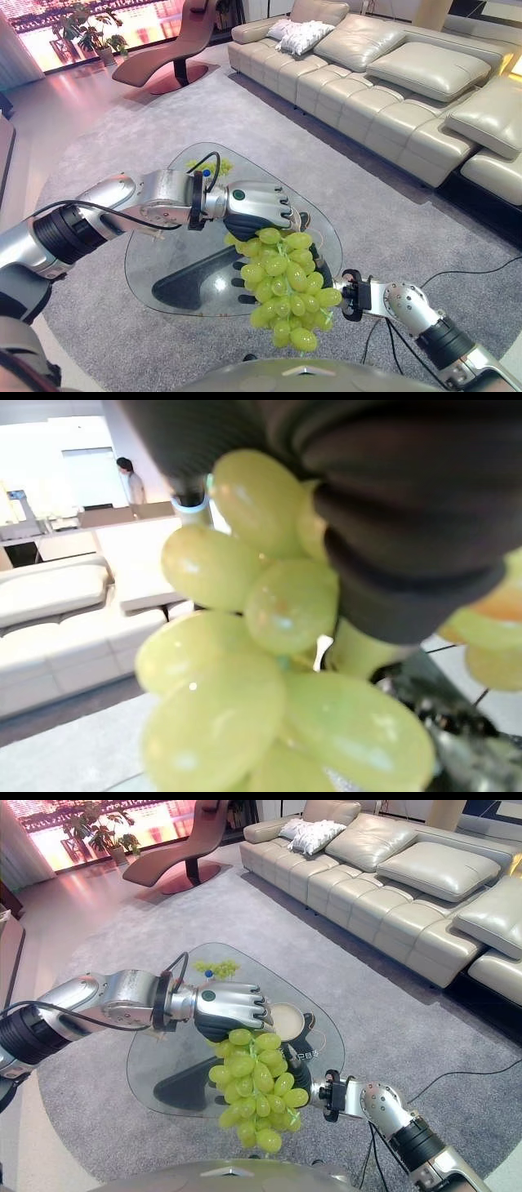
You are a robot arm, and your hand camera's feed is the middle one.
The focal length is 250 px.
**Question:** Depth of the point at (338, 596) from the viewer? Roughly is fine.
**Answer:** Its depth is about 0.07 metres.

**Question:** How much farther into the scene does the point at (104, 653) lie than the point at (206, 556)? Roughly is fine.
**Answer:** Looks like 1.22 metres.

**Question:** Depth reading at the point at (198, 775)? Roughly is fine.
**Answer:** Somewhere near 0.06 metres.

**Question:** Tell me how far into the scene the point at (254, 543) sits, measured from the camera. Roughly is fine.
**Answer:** Looks like 0.08 metres.

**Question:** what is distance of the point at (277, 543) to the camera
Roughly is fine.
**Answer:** The point at (277, 543) sits about 0.08 metres away.

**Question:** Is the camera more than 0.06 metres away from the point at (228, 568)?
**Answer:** yes

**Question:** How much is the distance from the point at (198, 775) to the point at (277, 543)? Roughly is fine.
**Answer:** Around 0.07 metres.

